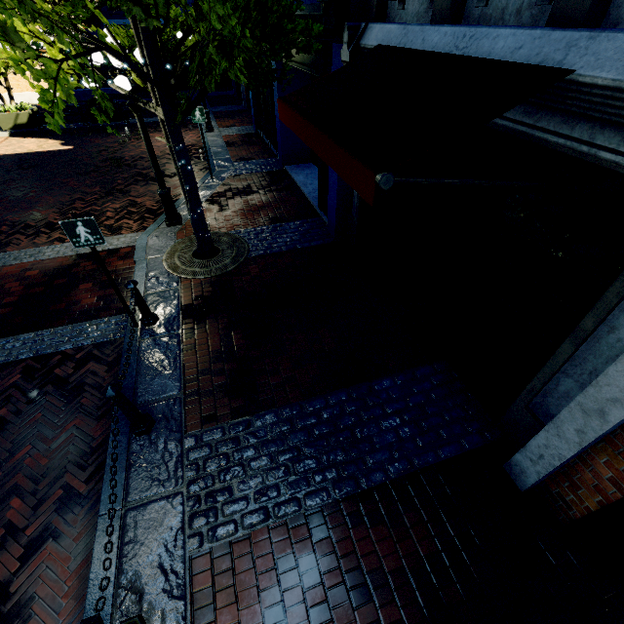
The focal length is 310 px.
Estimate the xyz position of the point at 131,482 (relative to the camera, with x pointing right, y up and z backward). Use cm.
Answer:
(-205, -193, -354)

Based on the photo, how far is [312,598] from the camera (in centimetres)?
284

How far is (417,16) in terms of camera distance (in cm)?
402

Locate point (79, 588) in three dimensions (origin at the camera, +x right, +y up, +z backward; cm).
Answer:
(-223, -265, -299)

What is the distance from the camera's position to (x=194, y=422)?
4.08 metres

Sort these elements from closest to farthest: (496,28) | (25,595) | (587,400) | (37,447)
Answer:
(587,400), (496,28), (25,595), (37,447)

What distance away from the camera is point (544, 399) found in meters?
3.31

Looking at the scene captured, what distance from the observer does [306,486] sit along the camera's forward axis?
3.50 m

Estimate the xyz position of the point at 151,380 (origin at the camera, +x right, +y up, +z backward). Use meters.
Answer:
(-2.33, -1.00, -4.52)

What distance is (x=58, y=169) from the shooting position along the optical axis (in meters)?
11.3

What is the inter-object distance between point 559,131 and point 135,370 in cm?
560

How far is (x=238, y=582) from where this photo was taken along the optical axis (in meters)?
2.92

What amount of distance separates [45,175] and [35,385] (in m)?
9.88

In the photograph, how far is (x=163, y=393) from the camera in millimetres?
4367

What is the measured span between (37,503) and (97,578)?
1285mm

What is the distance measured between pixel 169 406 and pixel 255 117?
45.2 ft

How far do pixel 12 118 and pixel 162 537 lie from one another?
1991cm

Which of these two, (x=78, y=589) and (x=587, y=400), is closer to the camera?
(x=587, y=400)

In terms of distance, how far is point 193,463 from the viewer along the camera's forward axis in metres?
3.68

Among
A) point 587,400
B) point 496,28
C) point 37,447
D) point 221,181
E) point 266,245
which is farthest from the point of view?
point 221,181

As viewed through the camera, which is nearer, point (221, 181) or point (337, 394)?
point (337, 394)

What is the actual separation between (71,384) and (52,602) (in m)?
2.64

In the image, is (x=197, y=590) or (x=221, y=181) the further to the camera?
(x=221, y=181)
